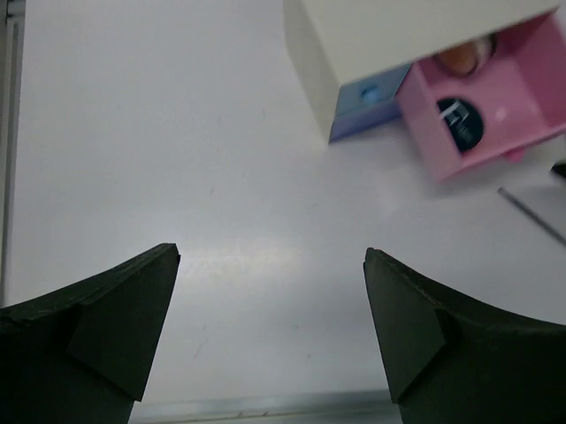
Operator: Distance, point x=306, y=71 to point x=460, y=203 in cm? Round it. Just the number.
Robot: 27
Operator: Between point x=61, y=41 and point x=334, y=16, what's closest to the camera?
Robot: point x=334, y=16
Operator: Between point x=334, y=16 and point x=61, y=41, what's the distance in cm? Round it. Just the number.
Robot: 46
